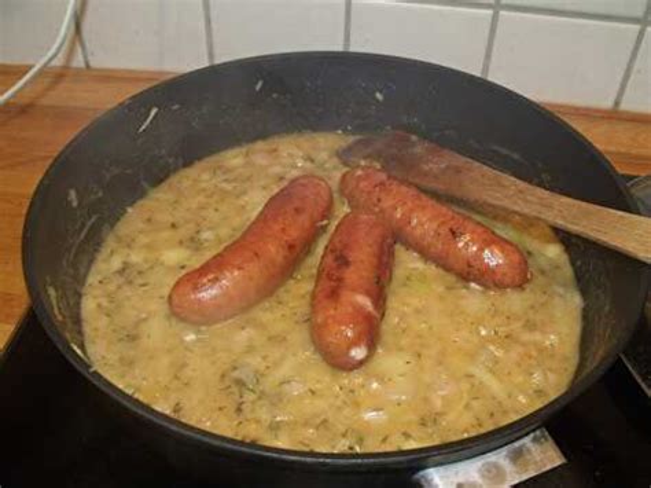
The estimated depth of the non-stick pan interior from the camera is 65 cm.
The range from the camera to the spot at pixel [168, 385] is 53 cm.
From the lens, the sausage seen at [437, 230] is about 55 cm away.
